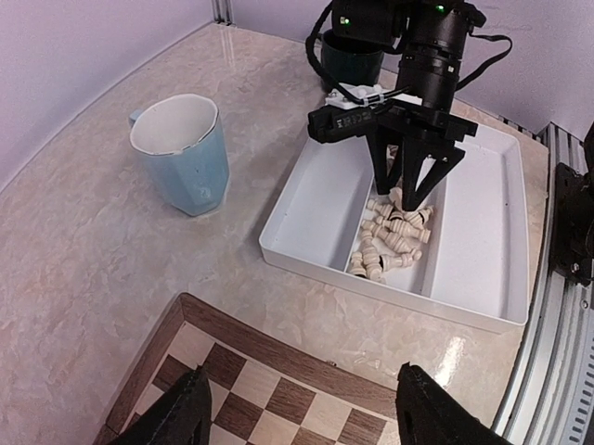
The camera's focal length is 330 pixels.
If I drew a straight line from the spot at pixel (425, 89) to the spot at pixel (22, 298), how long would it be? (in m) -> 0.488 meters.
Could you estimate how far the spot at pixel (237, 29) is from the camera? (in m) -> 0.588 meters.
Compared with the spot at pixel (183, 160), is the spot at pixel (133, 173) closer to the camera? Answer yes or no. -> No.
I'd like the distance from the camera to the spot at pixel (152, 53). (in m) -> 0.565 meters.
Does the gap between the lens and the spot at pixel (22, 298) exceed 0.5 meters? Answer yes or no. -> No.
